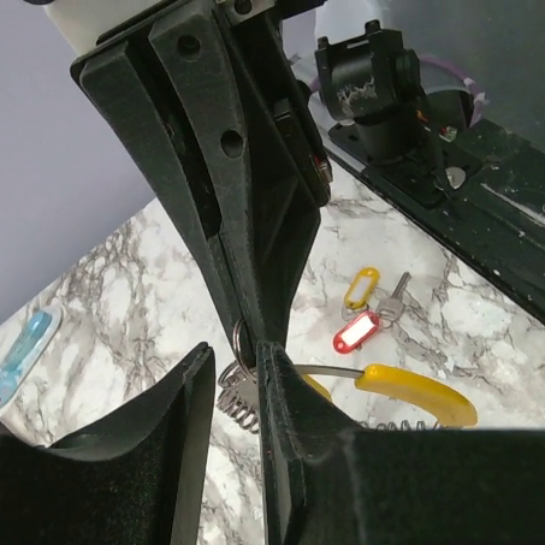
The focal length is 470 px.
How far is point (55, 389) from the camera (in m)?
0.596
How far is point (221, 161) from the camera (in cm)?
16.3
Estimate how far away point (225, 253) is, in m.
0.171
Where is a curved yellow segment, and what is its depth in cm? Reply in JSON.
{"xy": [431, 396], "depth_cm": 17.9}
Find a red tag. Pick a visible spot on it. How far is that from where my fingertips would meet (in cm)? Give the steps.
Where the fingertips would meet: at (235, 353), depth ≈ 14.9 cm
Red tag: at (365, 325), depth ≈ 42.8 cm
Ahead = object depth − fingertip depth = 42.8 − 14.9 = 27.9 cm
Right of the fingertips ≈ 10.4 cm
Down from the fingertips ≈ 0.9 cm
Distance = √(ahead² + right² + down²) = √(27.9² + 10.4² + 0.9²) = 29.8 cm
